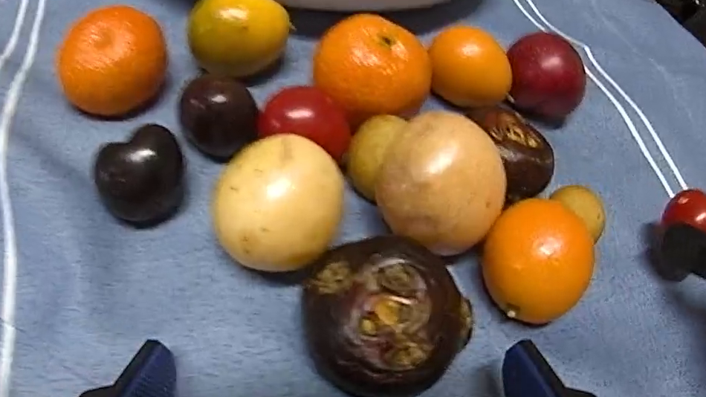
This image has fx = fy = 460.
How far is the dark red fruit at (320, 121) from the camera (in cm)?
15.2
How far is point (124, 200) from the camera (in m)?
0.13
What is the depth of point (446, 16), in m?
0.23
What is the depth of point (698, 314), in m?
0.15
